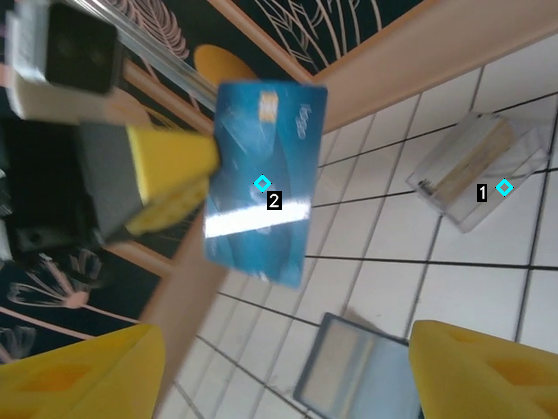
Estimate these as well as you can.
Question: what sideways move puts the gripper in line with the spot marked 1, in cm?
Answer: 22.6 centimeters right or so.

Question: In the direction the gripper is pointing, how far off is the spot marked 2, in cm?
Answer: Roughly 7.4 centimeters.

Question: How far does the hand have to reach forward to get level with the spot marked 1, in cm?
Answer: About 25.5 centimeters along the axis.

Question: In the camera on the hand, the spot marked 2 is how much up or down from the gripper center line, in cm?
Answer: Jog 1.6 centimeters up.

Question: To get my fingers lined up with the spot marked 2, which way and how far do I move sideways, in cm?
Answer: 1.0 centimeters left, roughly.

